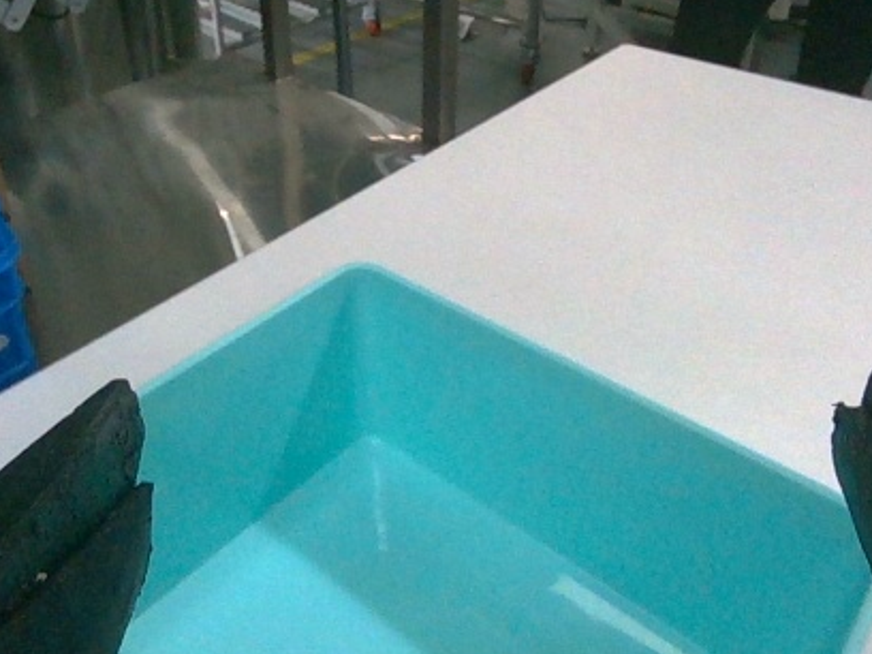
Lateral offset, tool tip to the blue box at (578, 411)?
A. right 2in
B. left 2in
A

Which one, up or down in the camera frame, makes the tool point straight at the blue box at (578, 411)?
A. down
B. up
A

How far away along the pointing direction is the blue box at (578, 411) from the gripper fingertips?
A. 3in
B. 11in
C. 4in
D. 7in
D

